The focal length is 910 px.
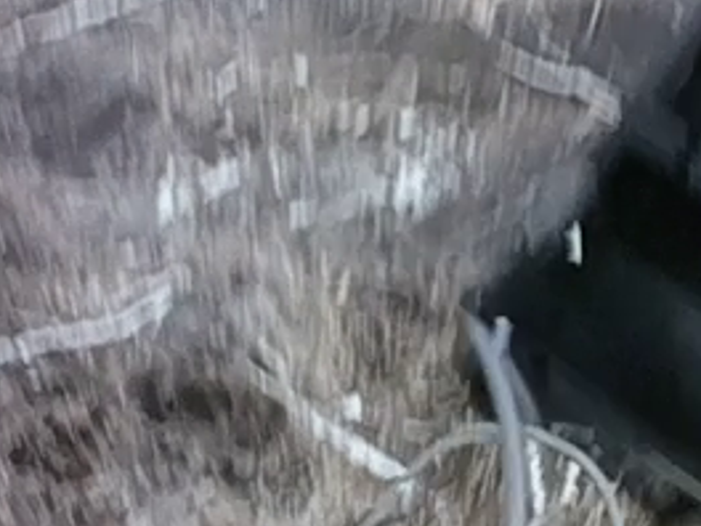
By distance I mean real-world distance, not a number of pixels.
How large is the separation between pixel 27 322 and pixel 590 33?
327 mm

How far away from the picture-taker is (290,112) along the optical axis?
44.4cm

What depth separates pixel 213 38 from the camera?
0.459 m

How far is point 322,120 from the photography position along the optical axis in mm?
444

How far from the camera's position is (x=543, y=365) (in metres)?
0.383

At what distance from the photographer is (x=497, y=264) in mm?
417

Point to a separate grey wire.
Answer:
(511, 434)

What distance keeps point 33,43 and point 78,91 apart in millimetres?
41

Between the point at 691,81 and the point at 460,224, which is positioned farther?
the point at 460,224

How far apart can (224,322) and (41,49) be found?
178 millimetres

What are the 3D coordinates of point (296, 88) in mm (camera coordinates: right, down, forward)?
(-28, -86, 450)

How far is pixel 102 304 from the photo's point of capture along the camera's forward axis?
398 millimetres

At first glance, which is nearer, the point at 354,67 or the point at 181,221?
the point at 181,221

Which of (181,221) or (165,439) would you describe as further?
(181,221)

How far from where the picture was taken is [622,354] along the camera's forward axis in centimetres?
39.9

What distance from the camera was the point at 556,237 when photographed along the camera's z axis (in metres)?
0.415

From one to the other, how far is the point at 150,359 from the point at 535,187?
19.9 centimetres

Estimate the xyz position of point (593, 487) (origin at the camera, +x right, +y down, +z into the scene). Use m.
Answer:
(0.101, 0.099, 0.377)
